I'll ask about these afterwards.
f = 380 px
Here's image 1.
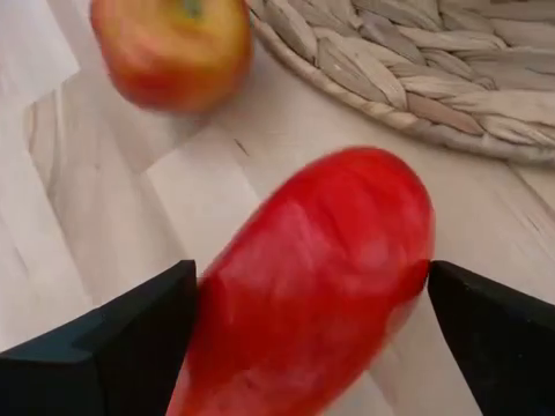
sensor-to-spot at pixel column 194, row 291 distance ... 100 mm
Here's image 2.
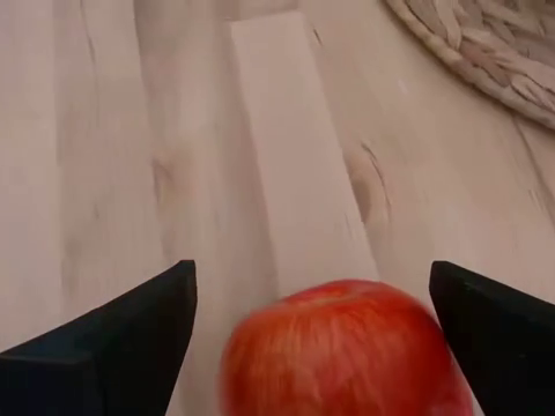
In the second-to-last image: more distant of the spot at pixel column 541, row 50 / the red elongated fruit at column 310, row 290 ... the spot at pixel column 541, row 50
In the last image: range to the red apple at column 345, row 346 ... 91 mm
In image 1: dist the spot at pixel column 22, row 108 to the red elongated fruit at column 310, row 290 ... 207 mm
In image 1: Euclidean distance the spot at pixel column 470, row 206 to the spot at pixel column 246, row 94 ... 110 mm
